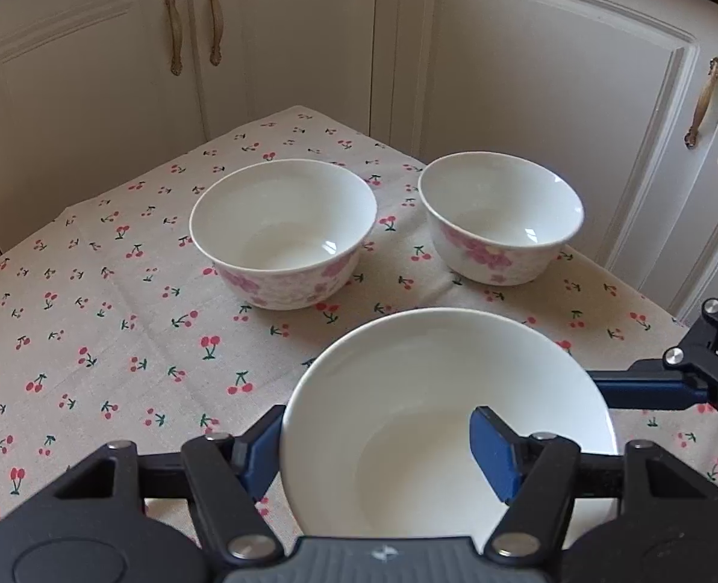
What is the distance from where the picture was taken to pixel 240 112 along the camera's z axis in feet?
2.29

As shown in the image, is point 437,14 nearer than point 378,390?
No

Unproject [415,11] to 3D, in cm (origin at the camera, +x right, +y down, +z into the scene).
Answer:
(9.6, -51.4, 70.1)

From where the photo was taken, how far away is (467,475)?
0.503ft

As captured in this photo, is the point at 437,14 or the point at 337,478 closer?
the point at 337,478

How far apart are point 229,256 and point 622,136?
58.8 centimetres

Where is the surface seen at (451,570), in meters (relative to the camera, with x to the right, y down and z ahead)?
(0.012, 0.037, 0.050)

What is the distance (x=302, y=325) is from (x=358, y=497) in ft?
0.46

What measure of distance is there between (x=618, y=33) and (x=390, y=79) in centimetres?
47.4

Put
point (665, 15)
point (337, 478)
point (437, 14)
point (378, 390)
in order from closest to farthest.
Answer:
point (337, 478), point (378, 390), point (665, 15), point (437, 14)

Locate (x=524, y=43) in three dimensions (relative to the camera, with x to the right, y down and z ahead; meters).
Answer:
(0.253, -0.394, 0.593)

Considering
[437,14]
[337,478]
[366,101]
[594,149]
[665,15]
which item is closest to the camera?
[337,478]

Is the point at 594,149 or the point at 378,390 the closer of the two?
the point at 378,390

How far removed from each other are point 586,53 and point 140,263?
2.077 feet

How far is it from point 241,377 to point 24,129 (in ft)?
1.66

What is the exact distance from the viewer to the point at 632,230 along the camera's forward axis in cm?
62.0

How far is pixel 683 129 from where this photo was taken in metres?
0.47

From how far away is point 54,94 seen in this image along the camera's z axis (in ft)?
1.49

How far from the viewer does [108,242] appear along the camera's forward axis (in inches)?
12.69

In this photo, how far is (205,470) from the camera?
0.277 ft

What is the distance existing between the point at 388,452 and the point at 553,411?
6.4 centimetres

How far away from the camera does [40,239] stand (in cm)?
32.9

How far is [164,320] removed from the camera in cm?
27.0
